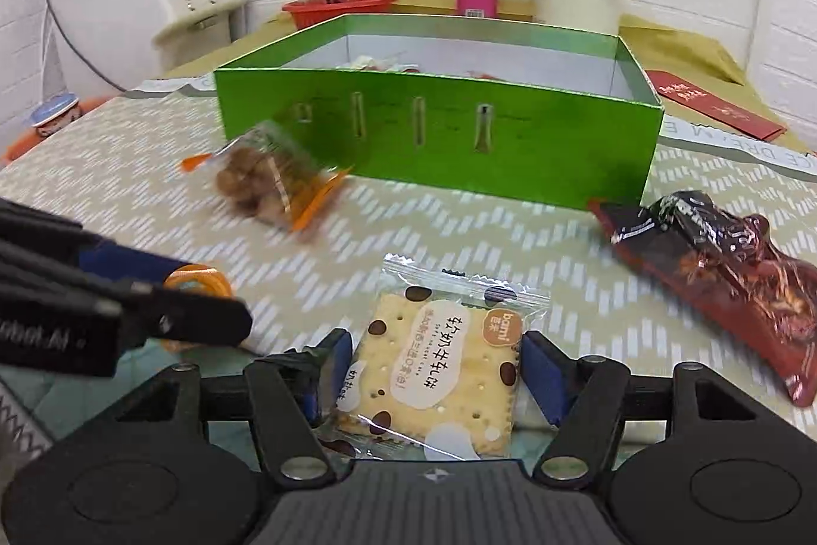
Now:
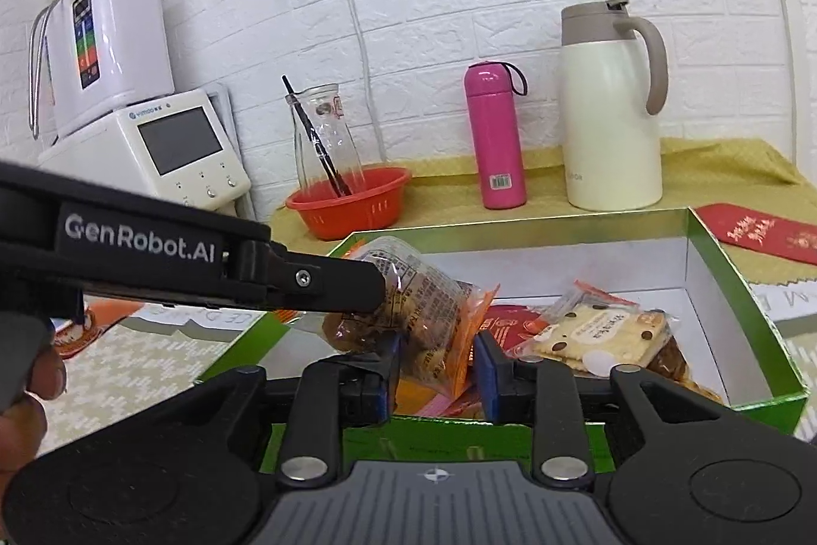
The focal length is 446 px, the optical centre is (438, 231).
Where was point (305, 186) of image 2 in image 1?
out of view
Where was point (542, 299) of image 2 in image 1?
hidden
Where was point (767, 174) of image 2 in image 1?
[714, 68]
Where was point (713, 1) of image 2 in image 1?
out of view
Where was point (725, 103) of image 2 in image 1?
[689, 1]
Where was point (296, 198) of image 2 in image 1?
[292, 4]
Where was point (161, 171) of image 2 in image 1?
out of view
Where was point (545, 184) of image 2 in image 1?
hidden
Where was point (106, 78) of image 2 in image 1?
out of view
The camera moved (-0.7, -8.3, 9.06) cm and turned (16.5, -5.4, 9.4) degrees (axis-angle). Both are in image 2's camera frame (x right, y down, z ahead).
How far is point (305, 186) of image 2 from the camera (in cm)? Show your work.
Match in image 1: out of view, so can't triangulate
Depth by eye ≈ 61.7 cm
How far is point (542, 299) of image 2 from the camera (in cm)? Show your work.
Match in image 1: hidden, so can't triangulate
Depth by eye ≈ 34.7 cm
